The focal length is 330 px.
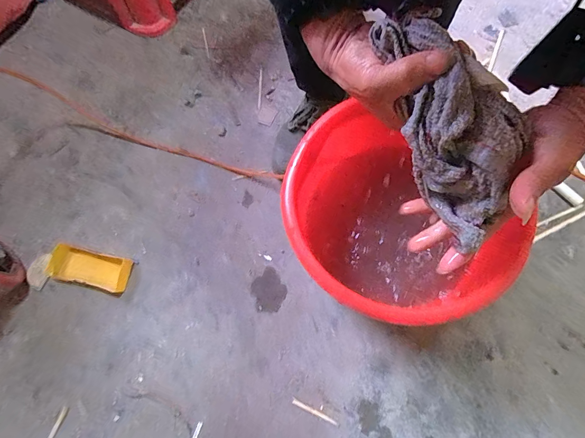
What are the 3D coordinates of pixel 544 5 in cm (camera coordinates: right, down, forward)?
(69.2, -58.7, 87.8)

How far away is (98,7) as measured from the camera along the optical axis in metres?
0.92

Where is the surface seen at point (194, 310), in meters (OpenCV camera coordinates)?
(-0.188, 0.176, 0.658)

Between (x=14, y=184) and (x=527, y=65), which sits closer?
(x=527, y=65)

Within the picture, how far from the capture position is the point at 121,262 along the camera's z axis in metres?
0.67

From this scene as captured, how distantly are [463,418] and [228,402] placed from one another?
40.7 centimetres

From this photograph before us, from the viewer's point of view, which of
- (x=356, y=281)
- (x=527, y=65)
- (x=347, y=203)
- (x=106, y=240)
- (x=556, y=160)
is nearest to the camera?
(x=556, y=160)

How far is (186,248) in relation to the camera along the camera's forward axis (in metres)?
0.70

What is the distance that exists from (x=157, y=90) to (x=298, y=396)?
77.9 centimetres

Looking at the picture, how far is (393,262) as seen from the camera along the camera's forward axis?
474 mm

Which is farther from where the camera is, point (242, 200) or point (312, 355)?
point (242, 200)

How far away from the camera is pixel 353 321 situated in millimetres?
626

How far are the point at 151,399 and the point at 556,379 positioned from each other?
723 mm

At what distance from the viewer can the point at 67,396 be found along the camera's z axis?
0.62 m

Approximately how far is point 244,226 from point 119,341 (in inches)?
12.46

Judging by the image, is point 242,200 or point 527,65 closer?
point 527,65

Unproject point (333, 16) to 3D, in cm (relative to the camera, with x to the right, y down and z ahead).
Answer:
(3.9, -18.7, 30.7)

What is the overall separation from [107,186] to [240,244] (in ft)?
1.10

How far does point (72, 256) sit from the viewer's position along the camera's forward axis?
70.5 centimetres

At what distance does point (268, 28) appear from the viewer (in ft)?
3.01

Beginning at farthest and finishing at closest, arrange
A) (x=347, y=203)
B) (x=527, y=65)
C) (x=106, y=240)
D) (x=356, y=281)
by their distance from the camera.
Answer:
(x=106, y=240) > (x=347, y=203) > (x=356, y=281) > (x=527, y=65)

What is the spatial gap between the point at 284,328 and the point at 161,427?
26.1 centimetres

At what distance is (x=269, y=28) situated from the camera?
0.92 meters
